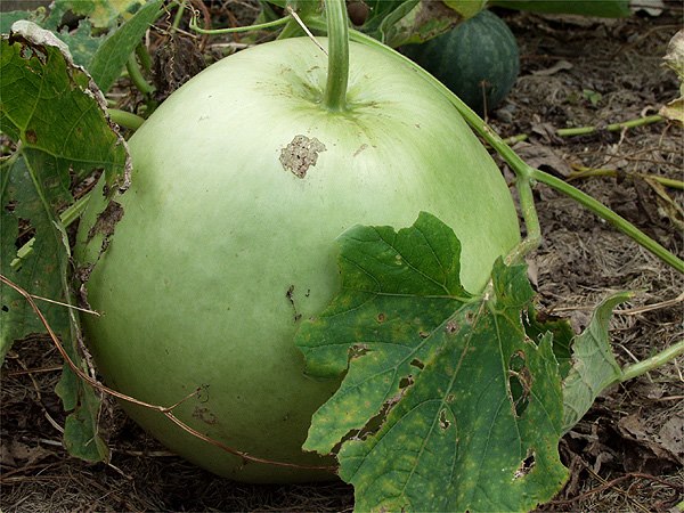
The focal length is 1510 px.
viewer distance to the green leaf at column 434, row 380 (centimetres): 88.6
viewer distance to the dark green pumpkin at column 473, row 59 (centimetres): 145.1
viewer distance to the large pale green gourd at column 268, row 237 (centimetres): 88.6
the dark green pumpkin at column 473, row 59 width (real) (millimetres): 112
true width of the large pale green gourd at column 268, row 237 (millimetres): 268
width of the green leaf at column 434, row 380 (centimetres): 18.5
